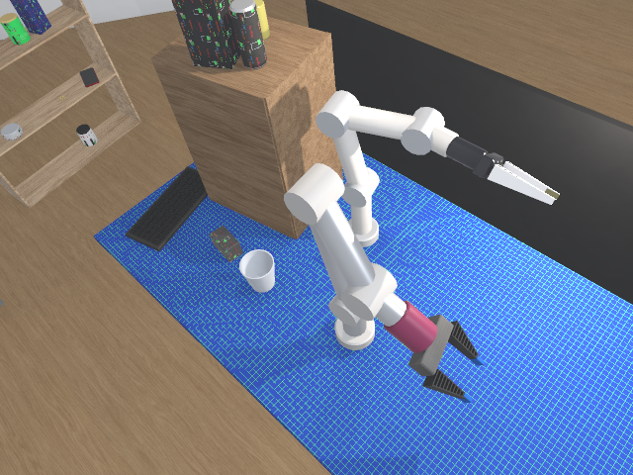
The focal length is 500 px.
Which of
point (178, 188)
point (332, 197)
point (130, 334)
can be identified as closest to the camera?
point (332, 197)

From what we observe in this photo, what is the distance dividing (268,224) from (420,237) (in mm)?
428

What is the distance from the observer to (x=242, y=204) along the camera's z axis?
4.652 feet

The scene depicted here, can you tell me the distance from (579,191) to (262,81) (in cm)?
90.7

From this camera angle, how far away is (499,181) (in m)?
0.94

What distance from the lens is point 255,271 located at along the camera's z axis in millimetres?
1326

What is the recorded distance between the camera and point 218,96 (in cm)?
109.0

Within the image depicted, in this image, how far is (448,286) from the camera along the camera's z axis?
126.2 centimetres

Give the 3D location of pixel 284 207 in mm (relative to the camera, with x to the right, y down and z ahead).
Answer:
(-84, -79, 1294)

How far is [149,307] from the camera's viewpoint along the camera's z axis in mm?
2045

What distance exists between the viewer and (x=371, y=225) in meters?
1.34

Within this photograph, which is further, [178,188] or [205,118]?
[178,188]

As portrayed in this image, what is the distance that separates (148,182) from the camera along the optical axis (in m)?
2.48

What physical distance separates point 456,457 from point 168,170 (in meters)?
1.98

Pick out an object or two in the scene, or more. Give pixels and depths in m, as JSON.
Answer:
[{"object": "cup", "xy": [257, 268], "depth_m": 1.323}, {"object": "box", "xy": [226, 243], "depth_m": 1.345}, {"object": "can", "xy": [248, 33], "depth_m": 1.000}, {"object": "keyboard", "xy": [169, 211], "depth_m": 1.486}]

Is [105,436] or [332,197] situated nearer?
[332,197]

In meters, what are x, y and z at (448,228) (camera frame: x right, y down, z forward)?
(0.364, -0.026, 1.369)

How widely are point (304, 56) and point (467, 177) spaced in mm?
786
